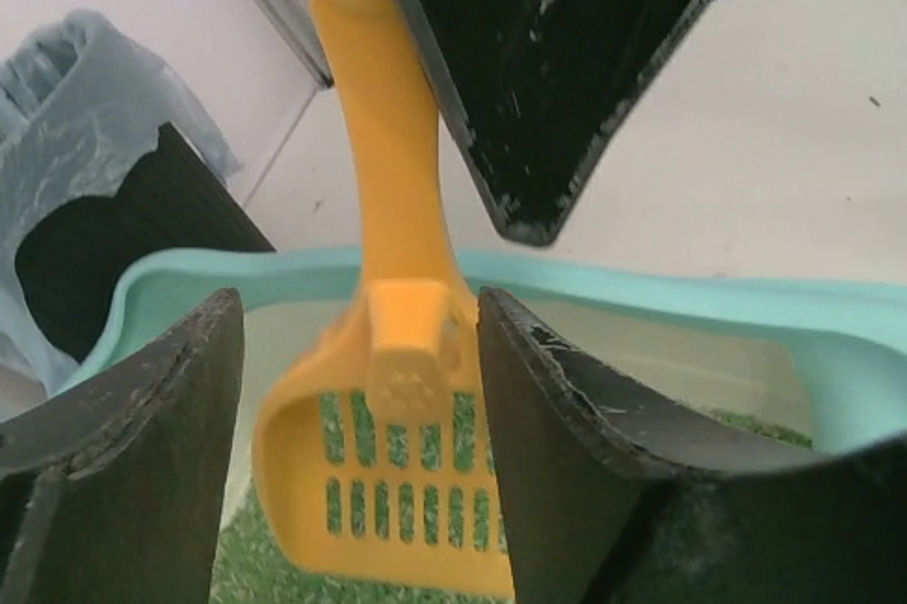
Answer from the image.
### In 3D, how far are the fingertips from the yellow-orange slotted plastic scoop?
87mm

